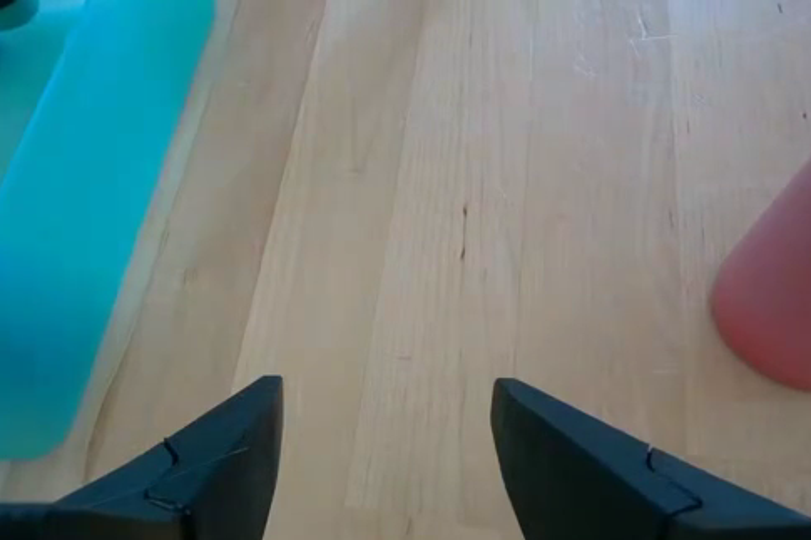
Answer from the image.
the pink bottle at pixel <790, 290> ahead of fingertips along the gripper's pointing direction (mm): 22
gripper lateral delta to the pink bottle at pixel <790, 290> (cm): 9.5 right
